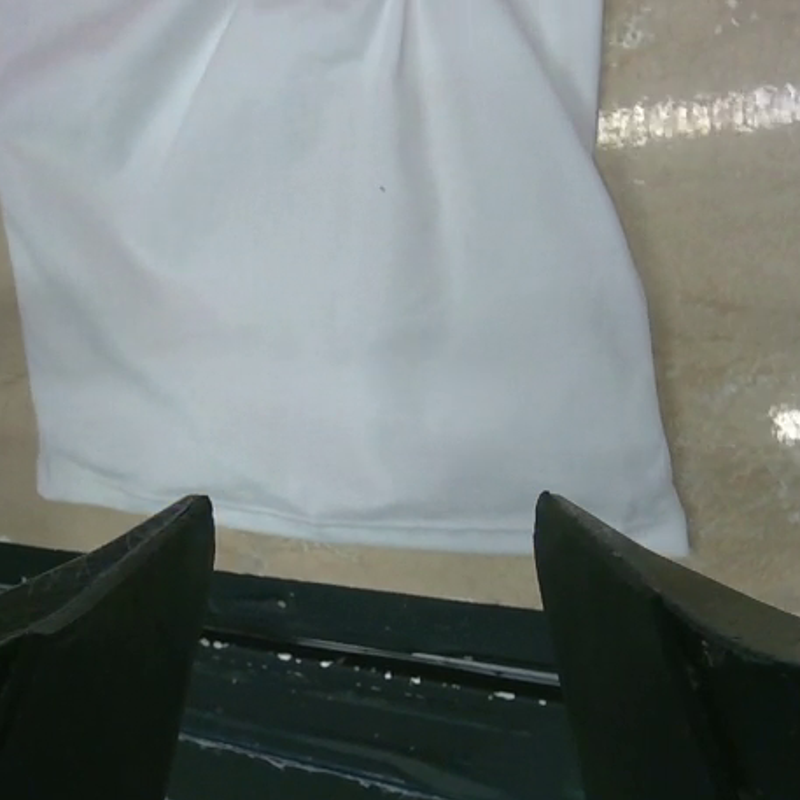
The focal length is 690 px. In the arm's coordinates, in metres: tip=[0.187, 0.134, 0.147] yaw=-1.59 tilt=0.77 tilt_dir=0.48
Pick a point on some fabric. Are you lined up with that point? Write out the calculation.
Fabric: at (331, 298)
Going straight down, the gripper lands at: (518, 408)
Offset right in the image ~ -0.082 m
Offset up in the image ~ 0.040 m
Image right, in the arm's axes = (cos(yaw), sin(yaw)) = (cos(-1.59), sin(-1.59)) = (-0.019, -1.000)
Image up, in the arm's axes = (-sin(yaw), cos(yaw)) = (1.000, -0.019)
Move = offset right * image right + offset up * image up = -0.082 * (-0.019, -1.000) + 0.040 * (1.000, -0.019) = (0.042, 0.081) m
Target = tip + move = (0.187, 0.134) + (0.042, 0.081) = (0.229, 0.215) m
Distance to move = sqrt(0.042**2 + 0.081**2) = 0.091 m
Lined up (within 0.02 m)? 0.091 >= 0.02, so no
